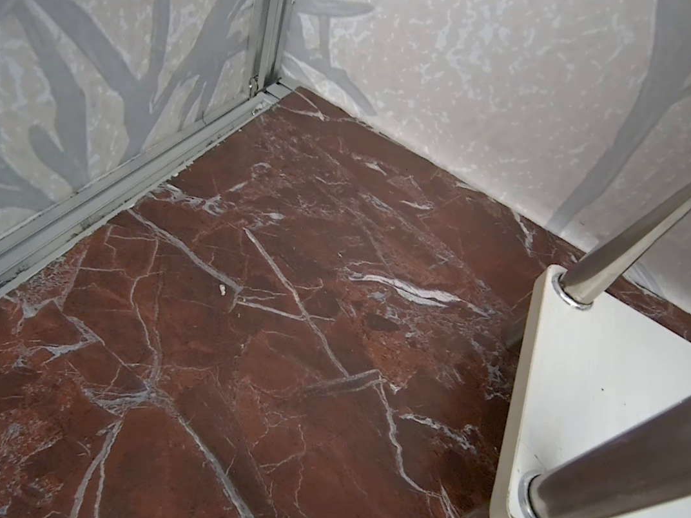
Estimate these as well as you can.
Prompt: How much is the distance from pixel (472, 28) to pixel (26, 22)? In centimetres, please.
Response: About 38.6 centimetres apart.

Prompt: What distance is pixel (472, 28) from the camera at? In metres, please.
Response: Around 0.468 metres.

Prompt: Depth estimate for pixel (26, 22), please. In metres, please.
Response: 0.286 metres or so.

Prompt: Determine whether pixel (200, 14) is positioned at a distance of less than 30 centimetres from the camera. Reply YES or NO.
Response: NO

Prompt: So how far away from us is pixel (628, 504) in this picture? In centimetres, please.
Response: 16.6 centimetres or so.

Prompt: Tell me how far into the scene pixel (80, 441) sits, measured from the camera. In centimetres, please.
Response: Looks like 21.3 centimetres.

